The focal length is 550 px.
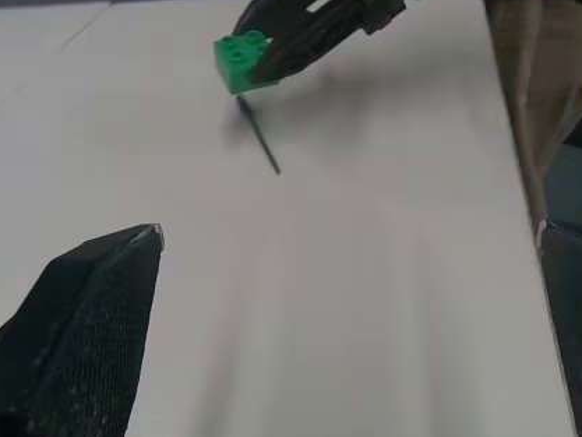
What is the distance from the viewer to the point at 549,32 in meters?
0.697

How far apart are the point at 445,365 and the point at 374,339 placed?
3.0 centimetres

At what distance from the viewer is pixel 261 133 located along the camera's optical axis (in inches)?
13.60

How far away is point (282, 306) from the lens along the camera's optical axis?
24.6cm

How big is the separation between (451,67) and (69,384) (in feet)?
1.191

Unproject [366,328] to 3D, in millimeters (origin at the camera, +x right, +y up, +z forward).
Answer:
(32, -46, 232)

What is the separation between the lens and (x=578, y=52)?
2.342 ft

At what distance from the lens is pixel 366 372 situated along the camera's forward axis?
218mm

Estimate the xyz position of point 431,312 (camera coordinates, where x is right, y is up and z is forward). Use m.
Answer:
(0.060, -0.039, 0.234)

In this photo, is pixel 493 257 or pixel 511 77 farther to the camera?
pixel 511 77

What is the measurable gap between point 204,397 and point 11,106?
1.064ft

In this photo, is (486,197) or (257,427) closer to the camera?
(257,427)

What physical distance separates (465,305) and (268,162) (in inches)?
5.66

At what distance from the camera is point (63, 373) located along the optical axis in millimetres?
65

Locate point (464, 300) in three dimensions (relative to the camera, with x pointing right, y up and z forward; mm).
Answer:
(74, -35, 235)

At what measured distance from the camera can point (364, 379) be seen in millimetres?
216

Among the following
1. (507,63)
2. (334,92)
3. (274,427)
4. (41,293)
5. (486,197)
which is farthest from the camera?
(507,63)

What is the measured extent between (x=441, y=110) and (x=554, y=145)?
599 mm

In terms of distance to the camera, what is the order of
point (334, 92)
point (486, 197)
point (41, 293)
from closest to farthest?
point (41, 293)
point (486, 197)
point (334, 92)

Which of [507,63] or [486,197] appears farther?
[507,63]

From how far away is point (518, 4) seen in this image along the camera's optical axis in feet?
2.164

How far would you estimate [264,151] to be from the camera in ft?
1.093

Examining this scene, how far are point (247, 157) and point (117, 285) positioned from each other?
0.829ft
